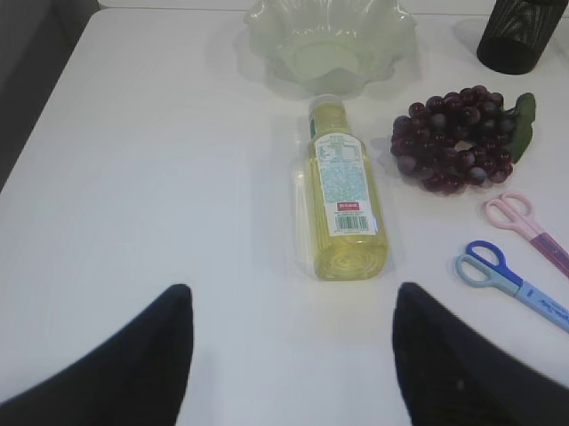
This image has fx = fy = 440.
How far does the bottle at pixel x=342, y=191 lie from the point of view of this shot? Report lengths in inches.
It's about 14.6 in away.
Which object, the blue scissors at pixel x=508, y=280 or the plate at pixel x=332, y=41, has more distance to the camera?
It would be the plate.
In this image, is the grape at pixel x=461, y=139 over 7.9 in away from the camera?
Yep
Depth of the pink scissors at pixel x=529, y=227 from the viewer? Report lengths in inches.
About 16.6 in.
How far off is the pen holder at pixel x=524, y=34 from whoever took this picture? Report lengths in inches.
21.5 in.
Range to the spot at pixel x=265, y=242? Report lengths in inches.
I'd estimate 16.1 in.
Now determine: the spot at pixel x=25, y=300 or the spot at pixel x=503, y=215, which is farther from the camera?
Probably the spot at pixel x=503, y=215.
Judging by depth only, is the spot at pixel x=392, y=307 nearer to the viewer than the spot at pixel x=521, y=380?
Nope
